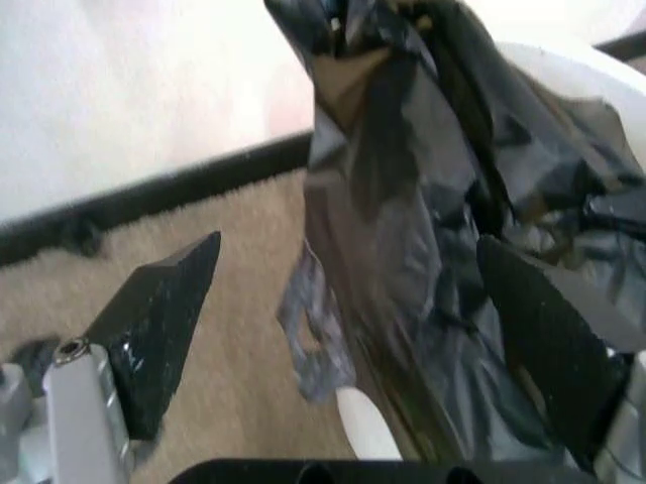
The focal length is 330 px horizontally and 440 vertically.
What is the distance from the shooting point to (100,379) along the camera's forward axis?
0.07 metres

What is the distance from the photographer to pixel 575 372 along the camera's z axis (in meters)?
0.08

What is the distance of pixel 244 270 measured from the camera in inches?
17.96

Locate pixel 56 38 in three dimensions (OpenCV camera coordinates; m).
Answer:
(-0.240, -0.141, 0.295)

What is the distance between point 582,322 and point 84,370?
4.22 inches

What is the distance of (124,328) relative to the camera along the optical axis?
74 mm

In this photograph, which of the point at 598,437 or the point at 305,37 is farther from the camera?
the point at 305,37

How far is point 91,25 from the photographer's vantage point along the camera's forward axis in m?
0.30

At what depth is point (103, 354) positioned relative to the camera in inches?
2.69

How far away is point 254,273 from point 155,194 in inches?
6.30

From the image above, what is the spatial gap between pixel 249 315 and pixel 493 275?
36.0cm

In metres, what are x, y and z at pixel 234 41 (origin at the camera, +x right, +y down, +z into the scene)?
(-0.096, -0.171, 0.364)

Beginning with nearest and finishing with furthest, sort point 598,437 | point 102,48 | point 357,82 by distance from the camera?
point 598,437, point 357,82, point 102,48

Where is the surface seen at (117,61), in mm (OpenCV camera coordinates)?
(-205, -140, 328)

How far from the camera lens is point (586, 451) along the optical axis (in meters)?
0.07

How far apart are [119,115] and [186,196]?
12.6cm

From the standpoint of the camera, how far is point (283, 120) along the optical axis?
1.533 ft

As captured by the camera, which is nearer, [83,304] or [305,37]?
[305,37]

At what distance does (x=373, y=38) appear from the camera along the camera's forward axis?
186 mm

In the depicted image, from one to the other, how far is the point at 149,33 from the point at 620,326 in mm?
385

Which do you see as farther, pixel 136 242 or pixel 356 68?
pixel 136 242

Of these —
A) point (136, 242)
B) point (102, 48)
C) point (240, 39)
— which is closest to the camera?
point (102, 48)

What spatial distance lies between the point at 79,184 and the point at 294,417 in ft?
1.11
